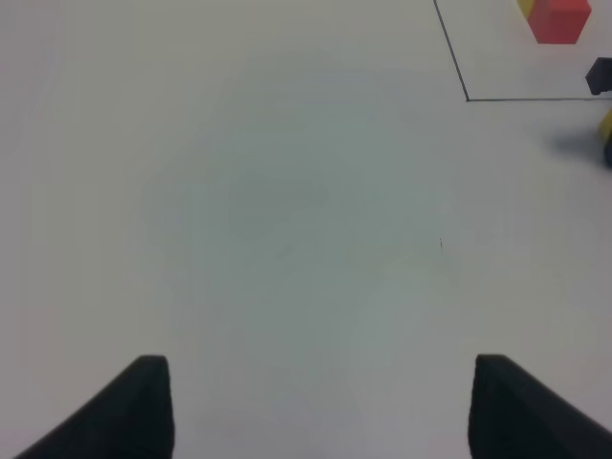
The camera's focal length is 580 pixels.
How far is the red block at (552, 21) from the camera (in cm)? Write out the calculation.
True size ≈ 5.1 cm
Edges: (529, 21), (585, 21)
Size in pixels = 585 - 529 = 56 px
Distance from the camera = focal length · true size / size in pixels = 580 · 5.1 / 56 = 52.8 cm
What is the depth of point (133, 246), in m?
0.409
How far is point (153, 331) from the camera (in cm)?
37.2
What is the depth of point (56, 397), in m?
0.345
